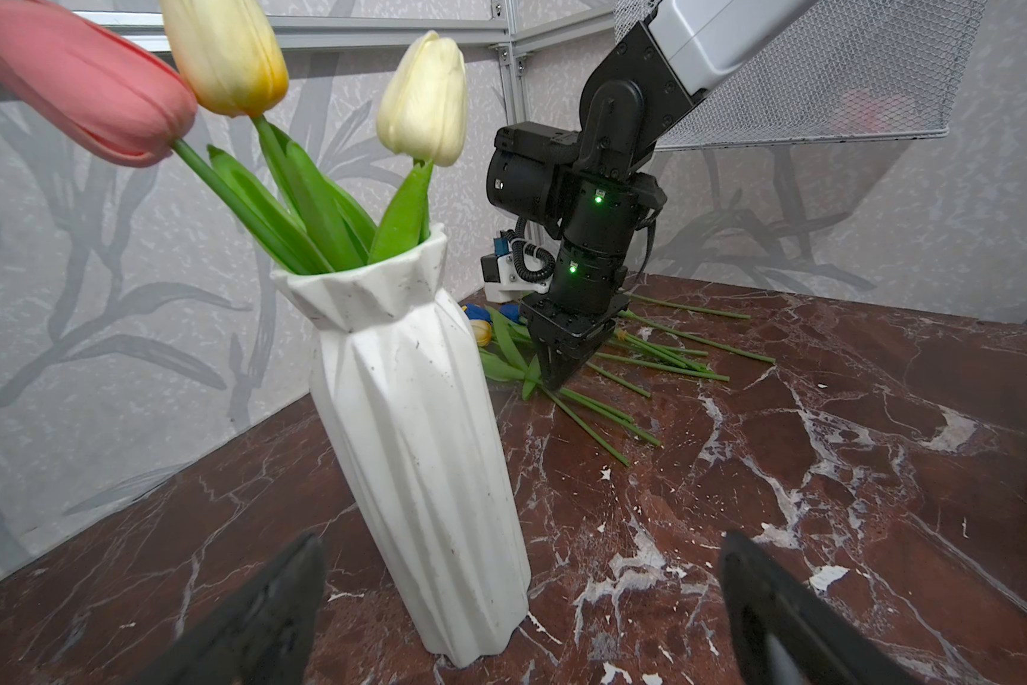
1. Camera-wise, the white faceted vase or the cream tulip seen at [421, 116], which is closer?
A: the white faceted vase
B: the cream tulip
B
2. Work out how far the yellow tulip seen at [222, 39] is from the camera's viewpoint.
A: 130 mm
B: 92 mm
A
3. Could a parallel gripper set to 70 mm close around the cream tulip seen at [421, 116]?
A: No
B: Yes
B
4. Tell me the distance between the cream tulip seen at [421, 116] and the white faceted vase seen at [401, 397].
A: 100 mm
B: 529 mm
C: 175 mm
D: 304 mm
A
